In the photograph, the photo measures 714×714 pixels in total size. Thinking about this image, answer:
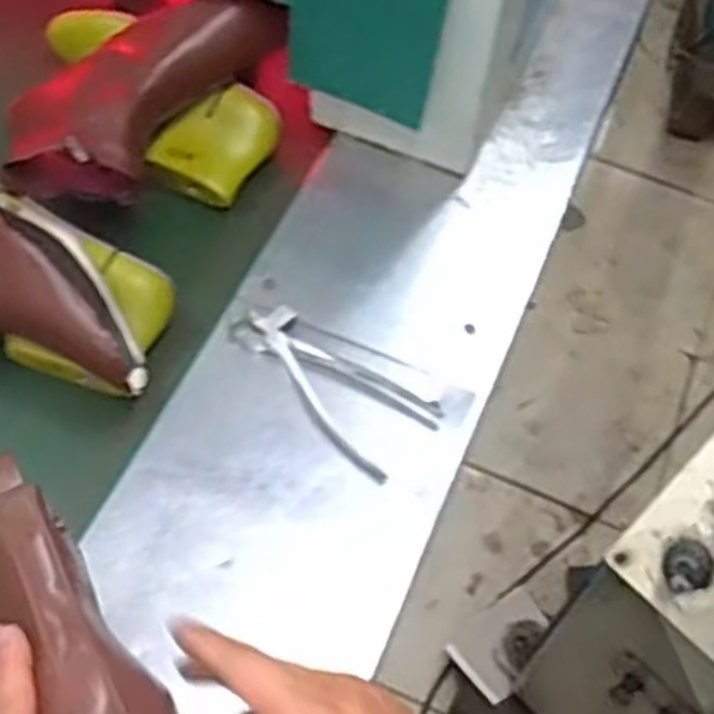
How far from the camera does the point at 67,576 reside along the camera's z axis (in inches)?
17.58

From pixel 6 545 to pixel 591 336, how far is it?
1742mm

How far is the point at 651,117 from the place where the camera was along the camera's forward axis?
2.808m

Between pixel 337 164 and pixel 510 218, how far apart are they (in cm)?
18.6

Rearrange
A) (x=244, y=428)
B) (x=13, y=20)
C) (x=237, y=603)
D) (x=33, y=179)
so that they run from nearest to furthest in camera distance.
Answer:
(x=237, y=603) < (x=244, y=428) < (x=33, y=179) < (x=13, y=20)

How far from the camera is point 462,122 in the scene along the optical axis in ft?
3.199

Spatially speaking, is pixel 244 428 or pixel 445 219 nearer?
pixel 244 428

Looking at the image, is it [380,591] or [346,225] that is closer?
[380,591]

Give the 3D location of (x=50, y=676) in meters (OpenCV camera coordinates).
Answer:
(-0.130, 0.136, 0.420)

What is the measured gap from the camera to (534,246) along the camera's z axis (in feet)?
3.376

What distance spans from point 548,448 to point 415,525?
114.1 cm

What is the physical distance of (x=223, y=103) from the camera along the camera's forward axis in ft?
3.517

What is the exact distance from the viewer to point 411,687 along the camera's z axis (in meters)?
1.551

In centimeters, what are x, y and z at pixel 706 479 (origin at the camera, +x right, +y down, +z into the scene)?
(31.9, 11.2, 92.1)

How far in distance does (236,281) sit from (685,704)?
67.3 cm

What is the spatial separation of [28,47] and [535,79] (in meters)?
0.590

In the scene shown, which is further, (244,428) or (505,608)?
(505,608)

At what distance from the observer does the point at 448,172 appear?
104.5 centimetres

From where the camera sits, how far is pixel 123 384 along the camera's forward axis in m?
0.826

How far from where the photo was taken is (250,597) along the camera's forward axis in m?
0.736

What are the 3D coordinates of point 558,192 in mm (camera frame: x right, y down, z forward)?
(214, -175, 1082)

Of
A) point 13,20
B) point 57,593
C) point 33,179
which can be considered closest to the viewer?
point 57,593

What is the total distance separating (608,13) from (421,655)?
3.204 feet
